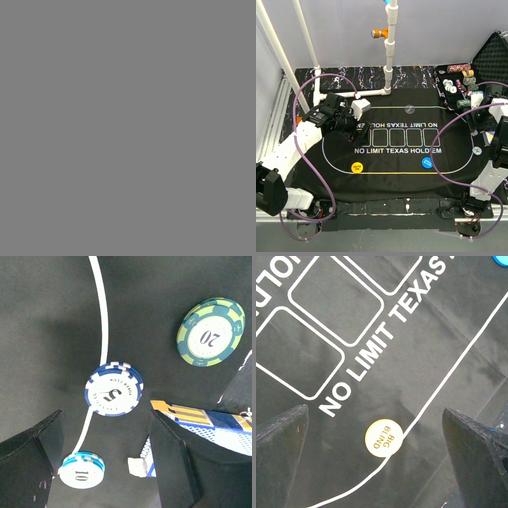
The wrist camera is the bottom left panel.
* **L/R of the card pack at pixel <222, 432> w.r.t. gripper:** right
